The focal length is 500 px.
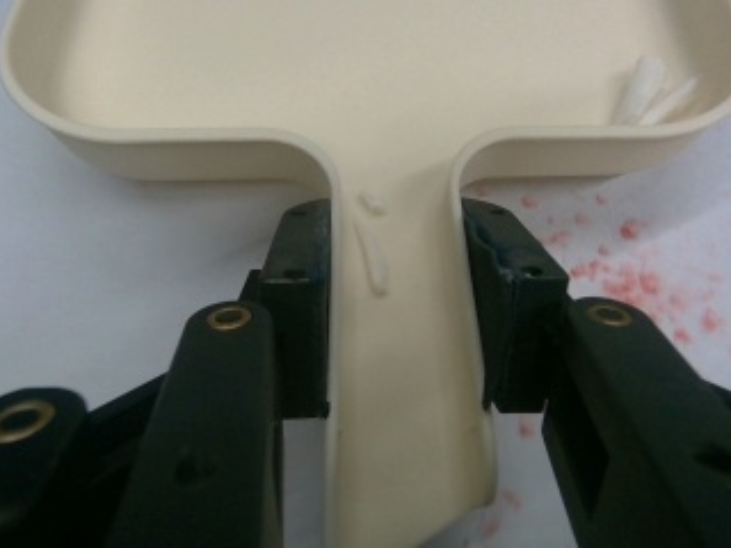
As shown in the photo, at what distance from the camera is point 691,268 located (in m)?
0.12

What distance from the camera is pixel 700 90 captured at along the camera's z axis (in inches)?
4.54

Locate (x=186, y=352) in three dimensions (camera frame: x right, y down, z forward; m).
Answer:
(-0.023, 0.010, 0.063)

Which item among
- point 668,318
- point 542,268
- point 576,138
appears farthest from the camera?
point 668,318

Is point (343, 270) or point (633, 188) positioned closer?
point (343, 270)

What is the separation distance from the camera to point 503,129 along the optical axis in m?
0.10

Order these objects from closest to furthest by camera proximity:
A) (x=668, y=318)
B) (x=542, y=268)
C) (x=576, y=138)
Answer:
(x=542, y=268) → (x=576, y=138) → (x=668, y=318)

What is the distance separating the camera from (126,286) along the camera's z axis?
0.13 m

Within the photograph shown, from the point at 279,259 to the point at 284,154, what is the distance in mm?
34

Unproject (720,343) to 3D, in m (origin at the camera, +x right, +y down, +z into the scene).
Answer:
(0.085, 0.017, 0.118)

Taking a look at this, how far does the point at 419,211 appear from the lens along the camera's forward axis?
114mm

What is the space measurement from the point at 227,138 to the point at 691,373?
0.09 m

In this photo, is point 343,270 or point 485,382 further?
point 343,270

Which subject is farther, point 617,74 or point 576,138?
point 617,74

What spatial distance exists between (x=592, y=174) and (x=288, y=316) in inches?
3.50

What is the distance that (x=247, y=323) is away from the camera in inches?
2.70

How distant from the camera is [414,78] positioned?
0.13 m

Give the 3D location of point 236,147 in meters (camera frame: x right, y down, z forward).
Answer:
(-0.027, -0.026, 0.102)

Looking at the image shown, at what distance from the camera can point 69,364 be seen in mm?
123

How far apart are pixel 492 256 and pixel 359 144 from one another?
56mm

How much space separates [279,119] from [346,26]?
36mm

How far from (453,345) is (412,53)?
0.08 m

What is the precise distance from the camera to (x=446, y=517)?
0.313 feet
